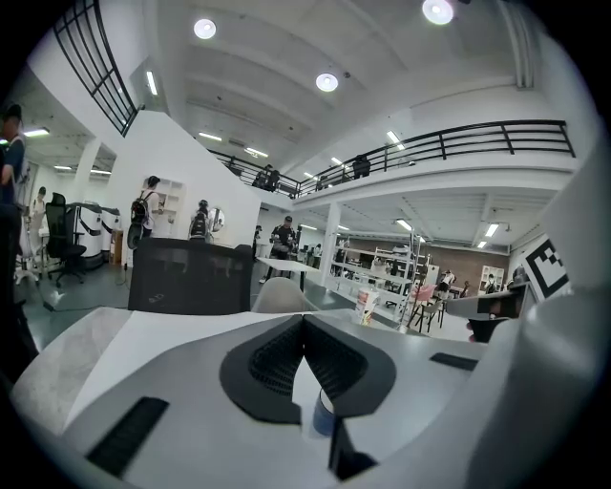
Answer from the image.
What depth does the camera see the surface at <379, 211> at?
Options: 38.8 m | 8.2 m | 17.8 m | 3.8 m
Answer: 3.8 m
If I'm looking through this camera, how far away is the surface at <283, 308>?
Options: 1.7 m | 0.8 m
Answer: 0.8 m
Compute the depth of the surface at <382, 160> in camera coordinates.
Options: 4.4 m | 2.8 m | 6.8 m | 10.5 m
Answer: 2.8 m
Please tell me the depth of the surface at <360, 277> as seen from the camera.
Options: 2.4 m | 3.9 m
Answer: 3.9 m
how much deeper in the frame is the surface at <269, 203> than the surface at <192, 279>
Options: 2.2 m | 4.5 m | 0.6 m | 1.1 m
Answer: 4.5 m
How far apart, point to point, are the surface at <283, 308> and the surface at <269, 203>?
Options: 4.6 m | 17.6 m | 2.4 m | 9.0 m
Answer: 4.6 m
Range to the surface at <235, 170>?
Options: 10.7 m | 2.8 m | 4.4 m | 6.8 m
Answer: 4.4 m
